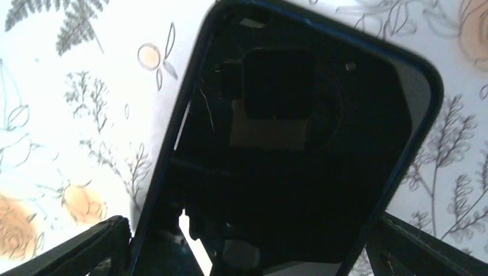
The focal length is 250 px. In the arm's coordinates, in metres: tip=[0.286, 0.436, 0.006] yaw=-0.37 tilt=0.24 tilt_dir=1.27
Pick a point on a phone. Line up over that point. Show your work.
Phone: at (307, 106)
Where the gripper would land: (250, 226)
Offset right in the image ≈ 0.020 m
Offset up in the image ≈ 0.046 m
Image right, in the arm's axes = (cos(yaw), sin(yaw)) = (cos(-0.37), sin(-0.37)) = (0.932, -0.362)
Image up, in the arm's axes = (-sin(yaw), cos(yaw)) = (0.362, 0.932)
Move = offset right * image right + offset up * image up = 0.020 * (0.932, -0.362) + 0.046 * (0.362, 0.932) = (0.035, 0.036) m
New position = tip + move = (0.286, 0.436) + (0.035, 0.036) = (0.321, 0.472) m
Length of the move = sqrt(0.035^2 + 0.036^2) = 0.050 m
Lined up to begin with (within 0.02 m)? 0.050 >= 0.02, so no
